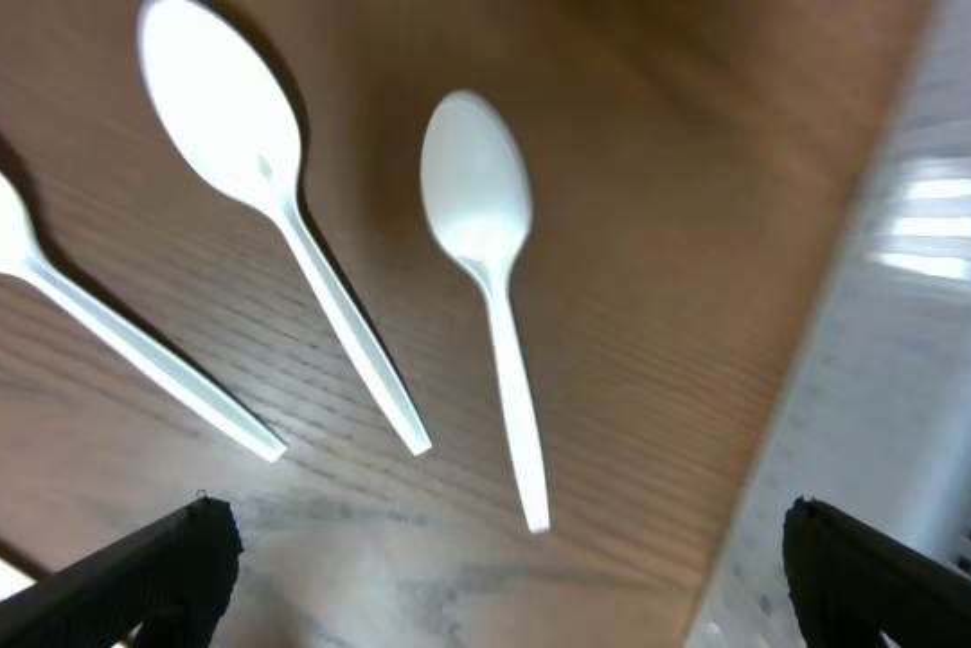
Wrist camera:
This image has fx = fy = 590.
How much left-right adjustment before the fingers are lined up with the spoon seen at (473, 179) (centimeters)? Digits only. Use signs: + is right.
-1.0
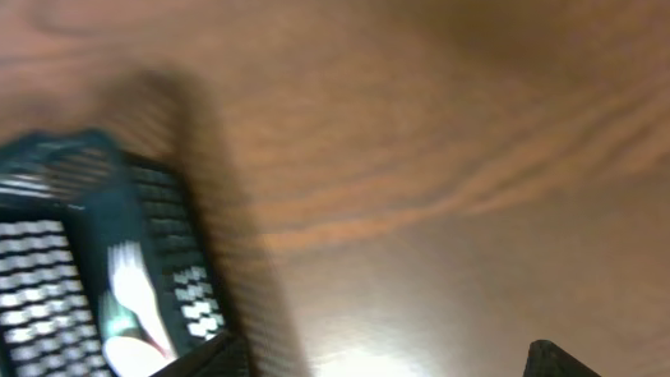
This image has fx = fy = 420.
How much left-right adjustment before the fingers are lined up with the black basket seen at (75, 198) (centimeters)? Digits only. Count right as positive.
-24.7
